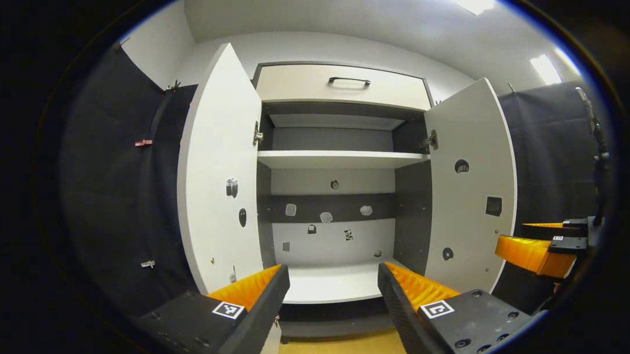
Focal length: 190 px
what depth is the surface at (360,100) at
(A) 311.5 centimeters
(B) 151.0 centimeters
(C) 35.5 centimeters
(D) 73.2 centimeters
C
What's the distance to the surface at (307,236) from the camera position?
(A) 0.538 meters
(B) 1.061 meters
A
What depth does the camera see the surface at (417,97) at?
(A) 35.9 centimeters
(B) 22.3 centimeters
A
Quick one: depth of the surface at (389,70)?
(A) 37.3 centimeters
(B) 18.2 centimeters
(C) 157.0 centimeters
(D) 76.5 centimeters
A
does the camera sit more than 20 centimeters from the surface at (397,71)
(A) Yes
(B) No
A
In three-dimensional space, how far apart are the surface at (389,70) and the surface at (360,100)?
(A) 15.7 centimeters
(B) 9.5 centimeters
A
